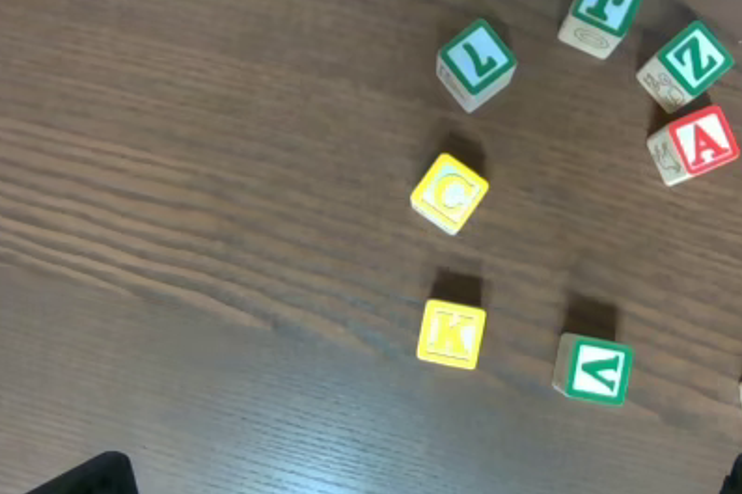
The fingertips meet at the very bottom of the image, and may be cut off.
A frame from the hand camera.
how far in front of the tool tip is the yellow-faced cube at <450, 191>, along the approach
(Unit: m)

0.220 m along the approach axis.

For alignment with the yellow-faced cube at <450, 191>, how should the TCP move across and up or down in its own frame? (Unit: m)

Shift 0.013 m to the right and 0.024 m down.

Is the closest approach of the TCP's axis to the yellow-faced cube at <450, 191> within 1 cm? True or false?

false

